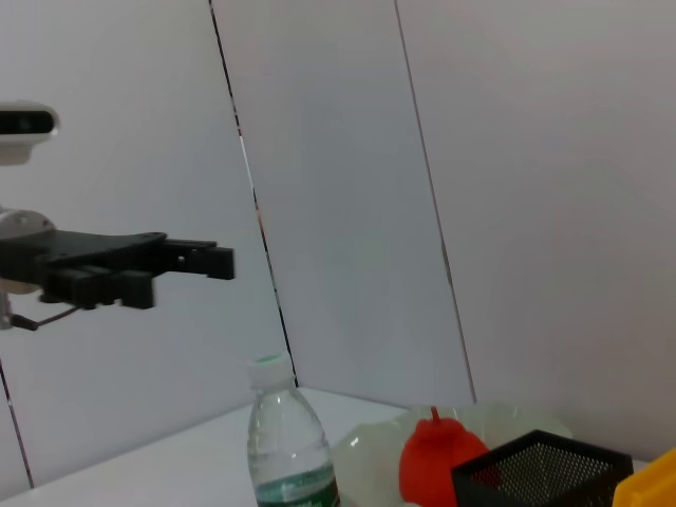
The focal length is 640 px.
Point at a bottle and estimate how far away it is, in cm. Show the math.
Pixel: (287, 442)
Opposite edges: (247, 442), (322, 428)
Size in the image = √((322 - 247)² + (442 - 428)²) = 76 px
Real size ≈ 5.4 cm
Depth = focal length × real size / size in the image = 640 × 5.4 / 76 = 45.5 cm
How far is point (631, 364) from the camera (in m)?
0.550
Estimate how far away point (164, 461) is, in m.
0.835
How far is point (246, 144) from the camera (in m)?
1.002
